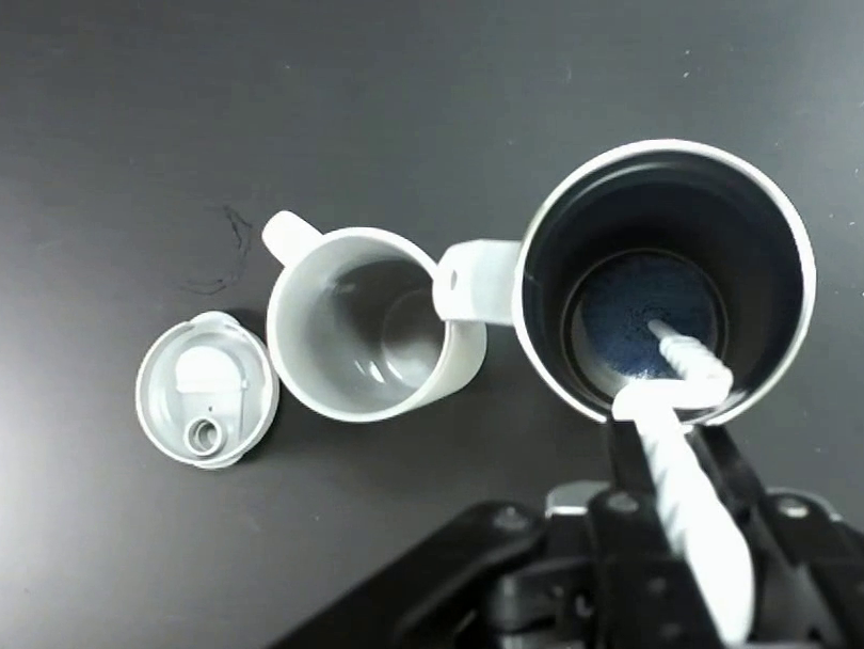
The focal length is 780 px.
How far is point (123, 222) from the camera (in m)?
0.494
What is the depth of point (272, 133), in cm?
48.0
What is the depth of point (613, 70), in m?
0.453
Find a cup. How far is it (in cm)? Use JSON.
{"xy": [372, 359], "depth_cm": 45.3}
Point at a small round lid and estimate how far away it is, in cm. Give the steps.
Pixel: (206, 375)
Endpoints: (154, 443), (258, 339)
Size in pixels = √((258 − 154)² + (443 − 339)²) = 147 px
Actual size ≈ 8.8 cm
Distance = focal length × actual size ÷ size in pixels = 780 × 8.8 ÷ 147 = 46.7 cm
